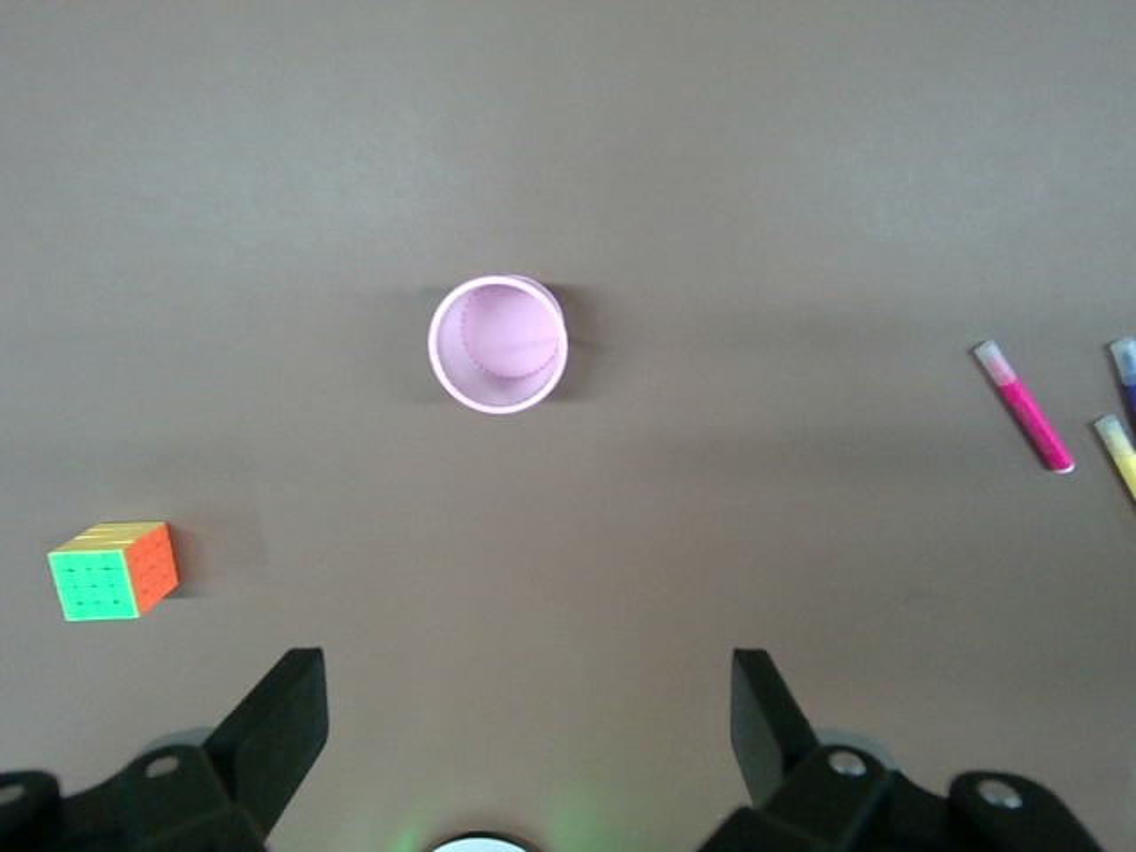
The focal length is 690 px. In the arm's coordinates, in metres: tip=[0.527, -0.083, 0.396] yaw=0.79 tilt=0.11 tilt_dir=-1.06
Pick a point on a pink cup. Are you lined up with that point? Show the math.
Pink cup: at (499, 336)
Where the gripper would land: (574, 416)
Offset right in the picture ≈ -0.058 m
Offset up in the picture ≈ 0.065 m
Picture right, in the arm's axes = (cos(yaw), sin(yaw)) = (cos(0.79), sin(0.79)) = (0.704, 0.710)
Picture up, in the arm's axes = (-sin(yaw), cos(yaw)) = (-0.710, 0.704)
Move = offset right × picture right + offset up × picture up = -0.058 × (0.704, 0.710) + 0.065 × (-0.710, 0.704) = (-0.087, 0.005) m
Goal = tip + move = (0.527, -0.083) + (-0.087, 0.005) = (0.440, -0.078) m
Length of the move = √((-0.087)² + 0.005²) = 0.087 m
Lined up (within 0.02 m)? 0.087 ≥ 0.02, so no
